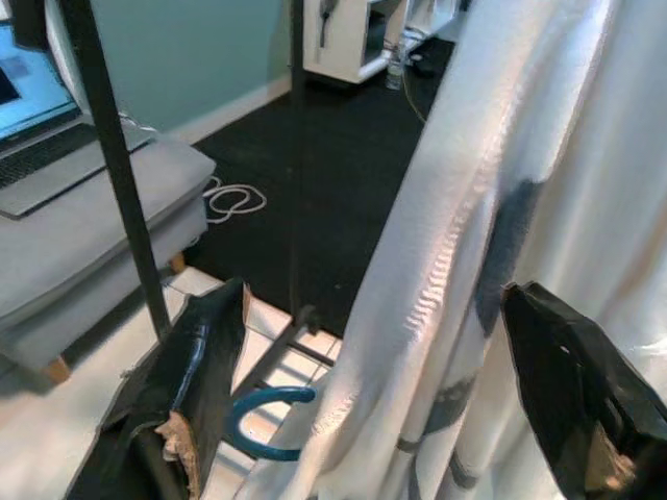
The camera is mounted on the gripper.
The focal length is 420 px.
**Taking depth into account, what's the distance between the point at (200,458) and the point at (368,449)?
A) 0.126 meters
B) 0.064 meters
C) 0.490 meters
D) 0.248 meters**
B

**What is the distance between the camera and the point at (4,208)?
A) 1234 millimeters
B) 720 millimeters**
B

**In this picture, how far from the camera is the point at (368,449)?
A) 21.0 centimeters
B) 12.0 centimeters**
B

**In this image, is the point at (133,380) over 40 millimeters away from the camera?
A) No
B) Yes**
B

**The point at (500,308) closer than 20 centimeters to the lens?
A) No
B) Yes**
B

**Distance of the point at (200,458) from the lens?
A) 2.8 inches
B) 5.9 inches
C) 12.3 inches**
A

